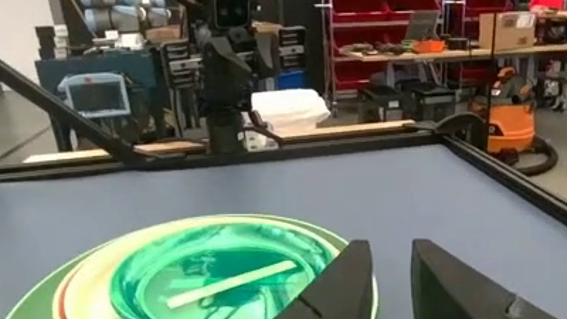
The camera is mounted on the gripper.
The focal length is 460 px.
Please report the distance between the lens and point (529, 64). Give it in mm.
3258 mm

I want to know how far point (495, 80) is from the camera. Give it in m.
3.125 m

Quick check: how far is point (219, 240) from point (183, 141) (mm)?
516 mm

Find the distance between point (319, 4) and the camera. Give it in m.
4.505 m

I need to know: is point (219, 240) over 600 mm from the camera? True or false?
false

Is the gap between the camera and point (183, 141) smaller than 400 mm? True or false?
false

